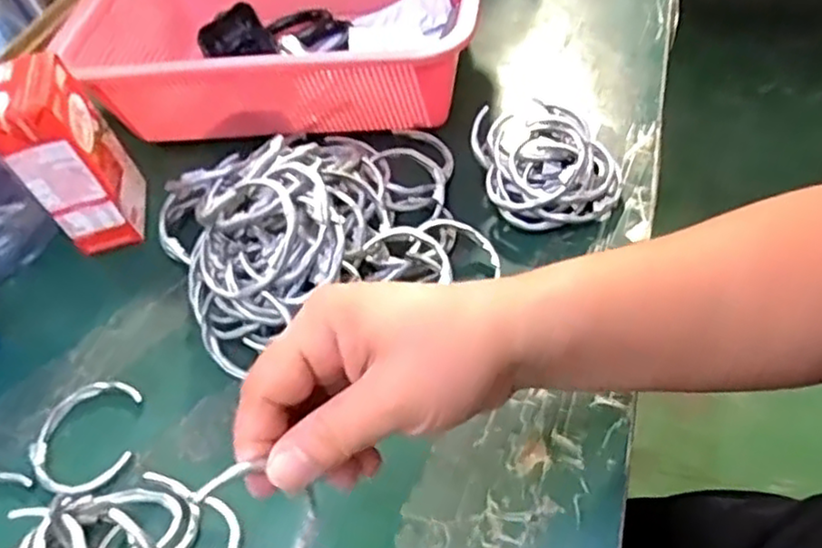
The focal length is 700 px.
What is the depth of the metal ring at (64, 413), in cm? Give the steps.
Endpoints: (85, 385), (85, 495)
Real size: about 6.0 cm
Apparent size = 495 - 385 = 110 px
Distance = focal length * real size / apparent size = 700 * 6.0 / 110 = 38.2 cm
